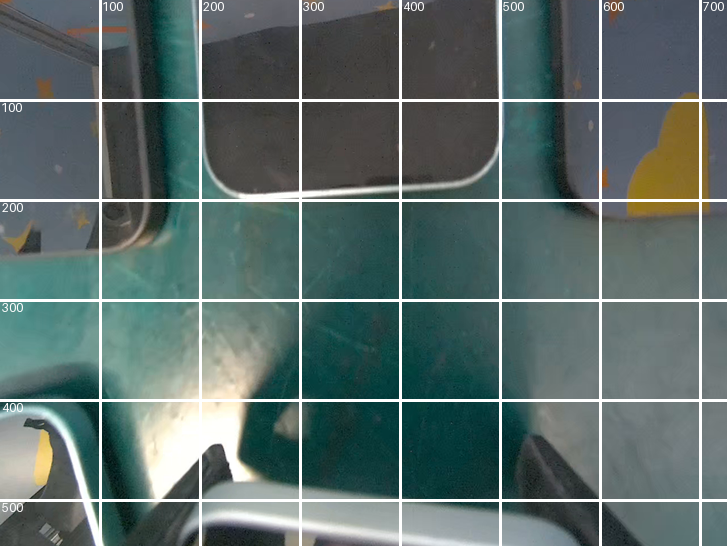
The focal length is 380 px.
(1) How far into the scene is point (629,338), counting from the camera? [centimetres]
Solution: 9.3 cm
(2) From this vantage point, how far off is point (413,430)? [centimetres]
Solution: 10.1 cm
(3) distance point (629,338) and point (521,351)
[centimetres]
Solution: 2.5 cm
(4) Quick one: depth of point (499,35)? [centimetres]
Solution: 8.4 cm
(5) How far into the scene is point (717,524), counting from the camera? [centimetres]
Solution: 9.6 cm
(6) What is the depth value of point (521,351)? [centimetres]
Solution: 9.6 cm
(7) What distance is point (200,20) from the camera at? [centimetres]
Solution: 9.0 cm
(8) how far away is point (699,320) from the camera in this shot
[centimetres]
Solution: 9.1 cm
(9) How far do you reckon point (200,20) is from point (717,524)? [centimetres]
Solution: 17.0 cm
